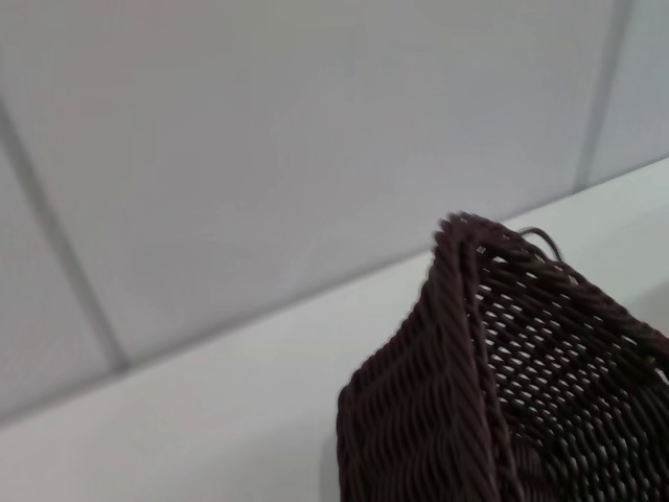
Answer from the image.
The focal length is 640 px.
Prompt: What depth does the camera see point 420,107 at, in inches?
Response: 20

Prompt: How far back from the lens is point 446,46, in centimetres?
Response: 49

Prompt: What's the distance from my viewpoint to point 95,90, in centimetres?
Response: 39

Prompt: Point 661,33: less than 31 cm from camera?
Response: no

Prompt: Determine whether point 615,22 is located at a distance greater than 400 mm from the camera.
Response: yes

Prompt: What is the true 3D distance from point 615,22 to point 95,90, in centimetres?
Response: 43

